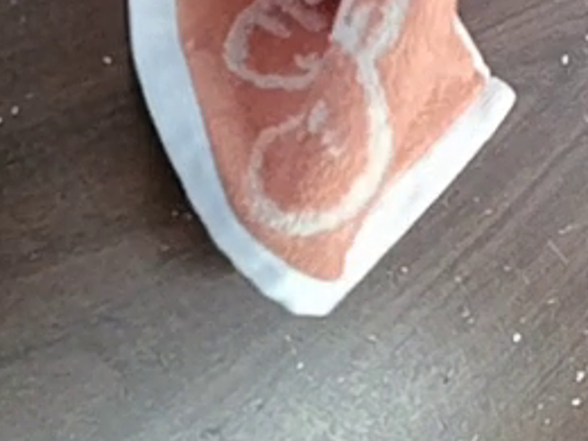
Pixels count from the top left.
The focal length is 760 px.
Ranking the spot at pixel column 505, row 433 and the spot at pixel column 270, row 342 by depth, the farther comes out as the spot at pixel column 505, row 433.
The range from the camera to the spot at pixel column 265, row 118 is 18.8 centimetres.
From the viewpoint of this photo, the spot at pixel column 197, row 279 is 20.1 centimetres away.
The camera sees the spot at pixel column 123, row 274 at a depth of 19.0 centimetres.
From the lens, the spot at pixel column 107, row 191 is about 18.9 centimetres away.
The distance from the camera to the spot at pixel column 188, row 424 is 19.7 centimetres.
